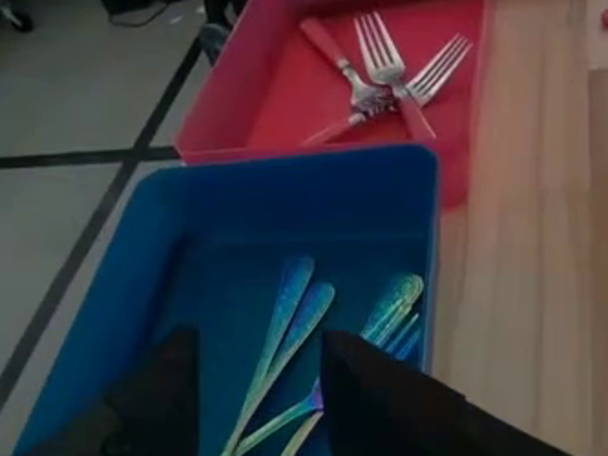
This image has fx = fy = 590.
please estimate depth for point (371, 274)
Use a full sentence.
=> In camera coordinates, point (371, 274) has a depth of 35.4 centimeters.
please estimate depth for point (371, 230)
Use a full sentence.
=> In camera coordinates, point (371, 230) has a depth of 36.9 centimeters.
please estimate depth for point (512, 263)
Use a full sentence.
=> In camera coordinates, point (512, 263) has a depth of 33.8 centimeters.
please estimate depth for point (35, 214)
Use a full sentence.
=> In camera coordinates, point (35, 214) has a depth of 194.6 centimeters.
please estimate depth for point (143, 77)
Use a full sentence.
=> In camera coordinates, point (143, 77) has a depth of 233.5 centimeters.
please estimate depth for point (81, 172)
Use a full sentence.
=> In camera coordinates, point (81, 172) has a depth of 203.2 centimeters.
